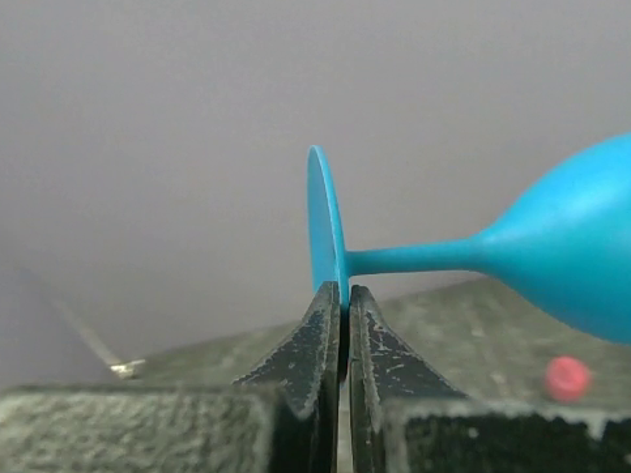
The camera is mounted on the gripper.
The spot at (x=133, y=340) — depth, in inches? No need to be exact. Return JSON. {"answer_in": 30}
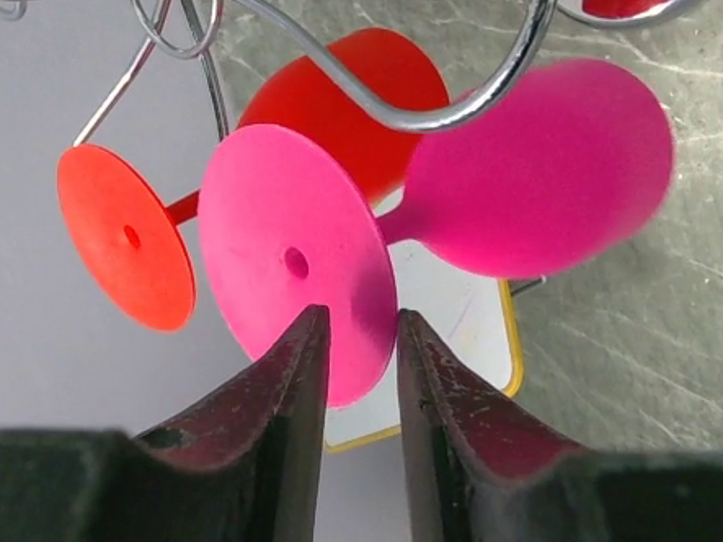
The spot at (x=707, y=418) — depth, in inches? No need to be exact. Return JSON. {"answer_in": 19}
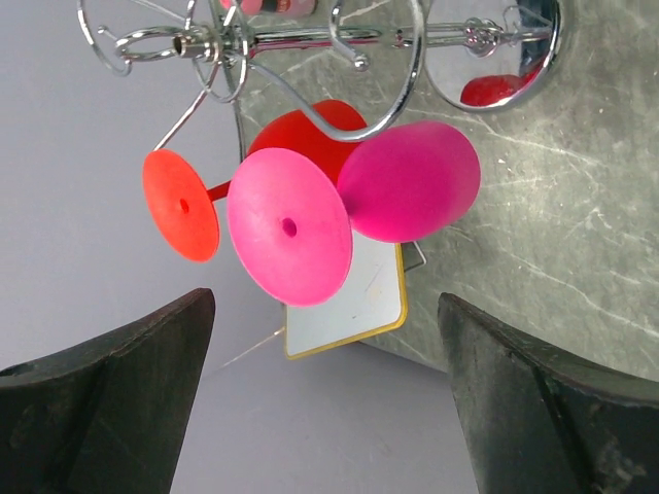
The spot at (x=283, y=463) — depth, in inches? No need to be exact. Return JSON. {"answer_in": 21}
